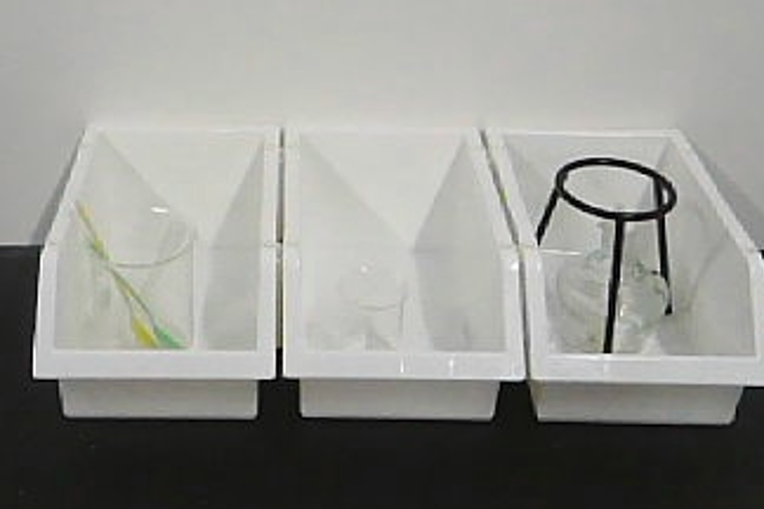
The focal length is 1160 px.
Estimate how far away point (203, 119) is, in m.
0.921
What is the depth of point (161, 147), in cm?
91.8
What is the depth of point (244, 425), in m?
0.776
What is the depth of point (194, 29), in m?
0.892
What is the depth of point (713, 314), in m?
0.809
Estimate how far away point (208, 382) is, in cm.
75.1
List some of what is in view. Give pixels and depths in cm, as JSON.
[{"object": "small clear glass beaker", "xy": [369, 309], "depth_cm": 86.6}]
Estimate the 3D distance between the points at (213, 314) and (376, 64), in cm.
22.8
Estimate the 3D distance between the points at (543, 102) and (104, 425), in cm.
41.1
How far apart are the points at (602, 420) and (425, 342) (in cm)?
13.8
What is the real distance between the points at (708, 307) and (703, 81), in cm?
18.7
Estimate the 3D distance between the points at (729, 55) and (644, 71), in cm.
6.9
